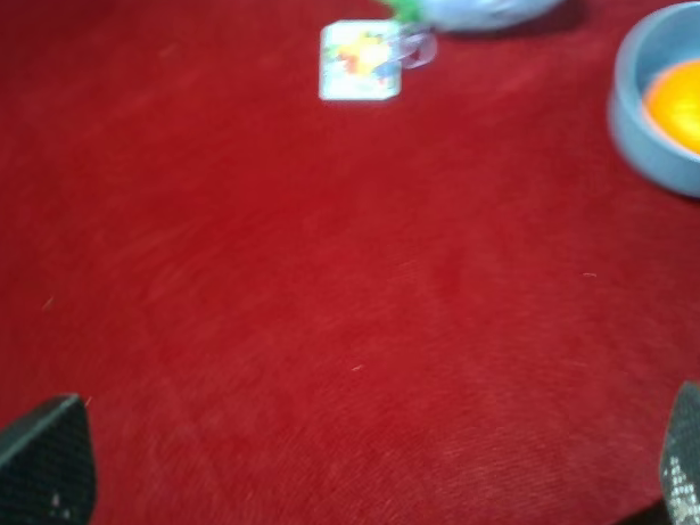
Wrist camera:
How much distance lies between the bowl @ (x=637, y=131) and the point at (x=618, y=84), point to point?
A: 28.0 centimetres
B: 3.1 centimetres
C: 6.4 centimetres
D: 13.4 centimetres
B

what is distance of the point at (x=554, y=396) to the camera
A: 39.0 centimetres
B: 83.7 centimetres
A

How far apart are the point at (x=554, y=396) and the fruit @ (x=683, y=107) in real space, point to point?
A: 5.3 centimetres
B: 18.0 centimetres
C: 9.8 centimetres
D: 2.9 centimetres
B

